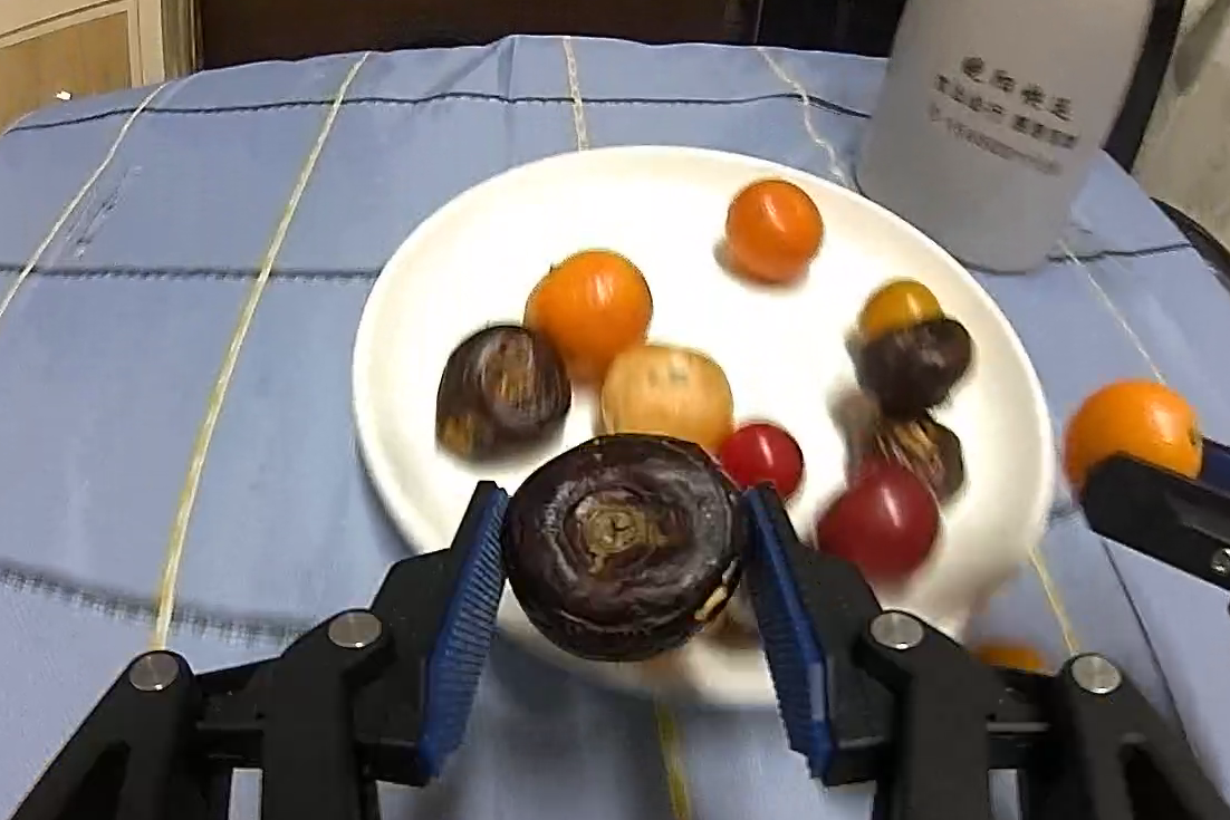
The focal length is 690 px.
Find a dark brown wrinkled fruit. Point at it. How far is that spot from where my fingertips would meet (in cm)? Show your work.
Where the fingertips would meet: pixel (621, 511), depth ≈ 13.1 cm
Dark brown wrinkled fruit: pixel (630, 526), depth ≈ 10.8 cm
Ahead = object depth − fingertip depth = 10.8 − 13.1 = -2.3 cm
Right of the fingertips ≈ 0.1 cm
Down from the fingertips ≈ -0.3 cm
Straight-line distance = √(ahead² + right² + down²) = √((-2.3)² + 0.1² + (-0.3)²) = 2.3 cm
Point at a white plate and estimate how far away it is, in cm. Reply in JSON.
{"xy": [654, 203], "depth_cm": 32.3}
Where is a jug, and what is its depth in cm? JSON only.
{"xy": [1020, 32], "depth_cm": 27.0}
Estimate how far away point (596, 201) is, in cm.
31.4
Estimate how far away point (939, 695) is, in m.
0.064
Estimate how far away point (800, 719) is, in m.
0.073
